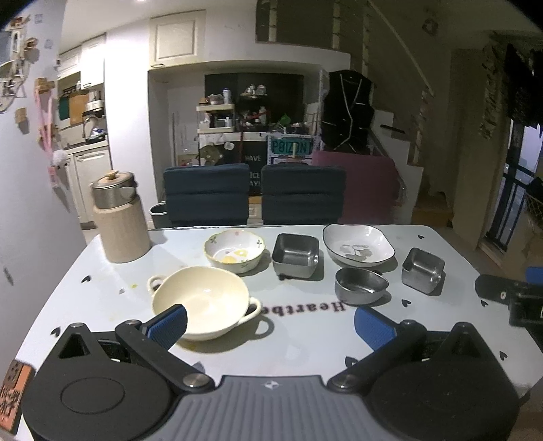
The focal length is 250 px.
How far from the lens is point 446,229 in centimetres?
258.8

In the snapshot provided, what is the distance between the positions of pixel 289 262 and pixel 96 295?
48.9 cm

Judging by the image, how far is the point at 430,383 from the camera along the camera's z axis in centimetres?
5.0

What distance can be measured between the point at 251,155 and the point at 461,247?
2453 mm

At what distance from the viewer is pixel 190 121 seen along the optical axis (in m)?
2.296

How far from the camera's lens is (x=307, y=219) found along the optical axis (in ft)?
3.895

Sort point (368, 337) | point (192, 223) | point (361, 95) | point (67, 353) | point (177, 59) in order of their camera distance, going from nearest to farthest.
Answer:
point (67, 353)
point (368, 337)
point (192, 223)
point (177, 59)
point (361, 95)

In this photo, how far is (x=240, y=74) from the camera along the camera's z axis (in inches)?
79.88

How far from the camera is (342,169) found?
1081 mm

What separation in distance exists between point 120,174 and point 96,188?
2.99 inches

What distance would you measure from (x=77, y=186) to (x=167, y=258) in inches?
94.57

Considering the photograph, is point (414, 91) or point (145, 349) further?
point (414, 91)

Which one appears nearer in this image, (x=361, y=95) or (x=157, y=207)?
(x=361, y=95)

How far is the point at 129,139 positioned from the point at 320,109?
1702 mm

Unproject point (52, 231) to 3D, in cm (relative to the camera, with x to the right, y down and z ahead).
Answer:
(-103.5, -8.2, 87.6)

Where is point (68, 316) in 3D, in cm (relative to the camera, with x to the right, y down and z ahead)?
(-46.3, 15.5, 43.1)

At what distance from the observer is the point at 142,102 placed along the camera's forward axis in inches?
67.93

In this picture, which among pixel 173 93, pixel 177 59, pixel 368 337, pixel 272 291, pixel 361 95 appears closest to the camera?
pixel 368 337

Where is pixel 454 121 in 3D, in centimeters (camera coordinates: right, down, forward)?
(215.3, -148.6, 211.0)

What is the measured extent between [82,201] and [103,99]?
111.9 centimetres

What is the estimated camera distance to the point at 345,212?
216.9 centimetres

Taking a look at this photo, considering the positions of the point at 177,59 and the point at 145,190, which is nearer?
the point at 177,59

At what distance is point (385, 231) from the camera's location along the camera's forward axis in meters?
0.790
